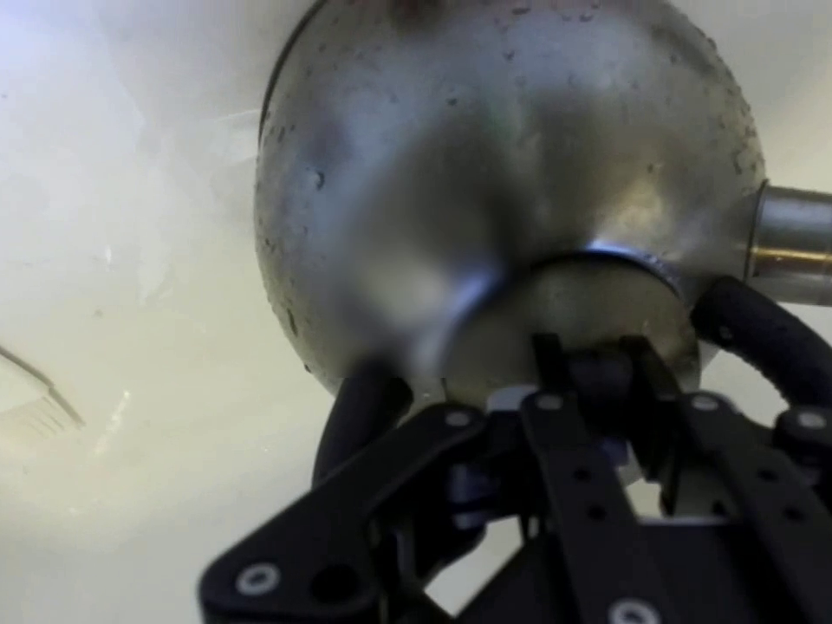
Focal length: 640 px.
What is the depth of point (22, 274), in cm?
28.0
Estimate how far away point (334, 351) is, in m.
0.170
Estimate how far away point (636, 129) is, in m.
0.148
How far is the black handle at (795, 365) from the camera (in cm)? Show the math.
True span ~ 1.6 cm
Edges: (777, 389), (818, 335)
Span in the image = sqrt((818 - 777)**2 + (389 - 335)**2) = 68 px
Depth = focal length * true span / span in the image = 640 * 1.6 / 68 = 15.1 cm
